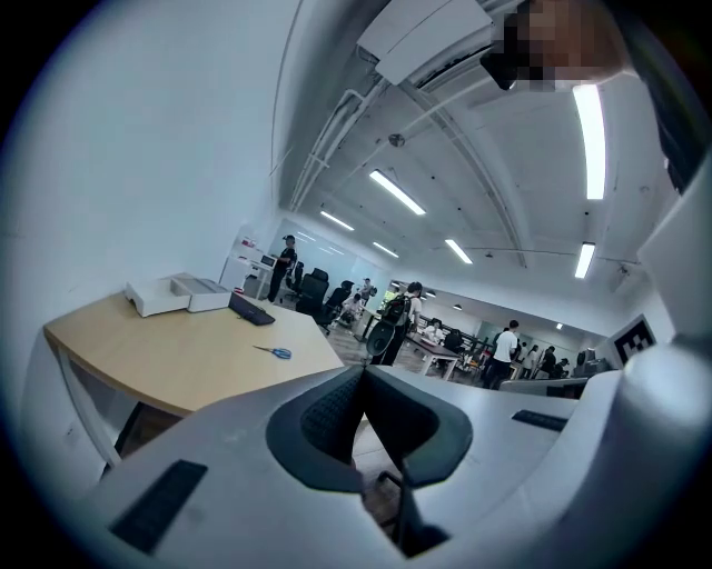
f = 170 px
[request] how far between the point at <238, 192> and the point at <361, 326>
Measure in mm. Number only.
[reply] 3857
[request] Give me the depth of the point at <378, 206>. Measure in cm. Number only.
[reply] 476.5
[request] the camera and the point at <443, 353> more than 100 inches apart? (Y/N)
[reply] N.
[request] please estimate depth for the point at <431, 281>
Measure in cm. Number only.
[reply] 531.2
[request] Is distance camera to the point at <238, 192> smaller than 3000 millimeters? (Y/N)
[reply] Y.
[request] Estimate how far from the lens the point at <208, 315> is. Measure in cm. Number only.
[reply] 58.1
